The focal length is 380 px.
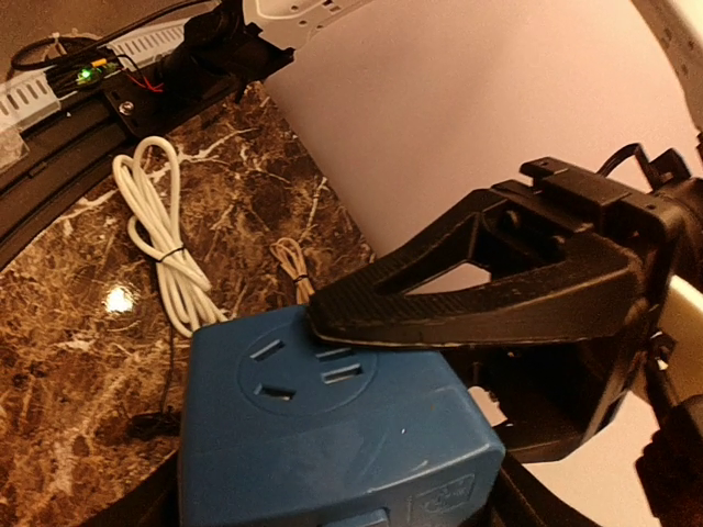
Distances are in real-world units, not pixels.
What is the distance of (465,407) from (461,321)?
0.064 feet

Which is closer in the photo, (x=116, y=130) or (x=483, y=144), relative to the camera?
(x=116, y=130)

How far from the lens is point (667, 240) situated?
74 millimetres

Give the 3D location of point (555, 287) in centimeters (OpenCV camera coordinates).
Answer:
(4.7, 0.5, 7.3)

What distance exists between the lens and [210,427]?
0.210ft

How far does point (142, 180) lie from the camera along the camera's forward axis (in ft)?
0.970

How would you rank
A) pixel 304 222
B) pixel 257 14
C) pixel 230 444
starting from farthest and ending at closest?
pixel 304 222 → pixel 257 14 → pixel 230 444

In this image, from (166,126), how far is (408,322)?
1.208ft

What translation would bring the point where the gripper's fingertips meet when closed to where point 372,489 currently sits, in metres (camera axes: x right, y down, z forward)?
(0.004, -0.018, -0.043)

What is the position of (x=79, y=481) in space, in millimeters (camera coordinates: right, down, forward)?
(-194, 161, 201)

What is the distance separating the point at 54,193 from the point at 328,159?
464 mm

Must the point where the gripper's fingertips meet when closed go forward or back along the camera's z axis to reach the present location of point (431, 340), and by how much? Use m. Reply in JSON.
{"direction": "back", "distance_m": 0.018}

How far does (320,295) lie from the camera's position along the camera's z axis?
8.5 cm

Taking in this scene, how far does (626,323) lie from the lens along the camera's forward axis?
81mm

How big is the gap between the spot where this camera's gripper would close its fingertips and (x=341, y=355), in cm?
3.7

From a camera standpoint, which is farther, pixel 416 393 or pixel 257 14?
pixel 257 14

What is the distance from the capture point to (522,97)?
1.537 ft

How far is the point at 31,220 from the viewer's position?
0.729ft

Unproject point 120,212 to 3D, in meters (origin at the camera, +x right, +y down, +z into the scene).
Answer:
(-0.195, -0.046, 0.292)

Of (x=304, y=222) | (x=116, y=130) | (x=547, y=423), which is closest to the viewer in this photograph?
(x=547, y=423)

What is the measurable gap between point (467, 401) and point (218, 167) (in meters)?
0.404

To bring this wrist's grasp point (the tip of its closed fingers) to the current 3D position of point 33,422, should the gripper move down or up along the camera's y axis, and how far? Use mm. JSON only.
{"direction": "down", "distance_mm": 59}

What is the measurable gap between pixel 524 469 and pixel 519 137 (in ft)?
1.804

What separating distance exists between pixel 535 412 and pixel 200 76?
388 millimetres

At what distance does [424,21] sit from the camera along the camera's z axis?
44.3cm

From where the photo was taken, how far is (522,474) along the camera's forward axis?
0.223 feet

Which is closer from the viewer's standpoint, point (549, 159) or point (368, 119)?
point (549, 159)
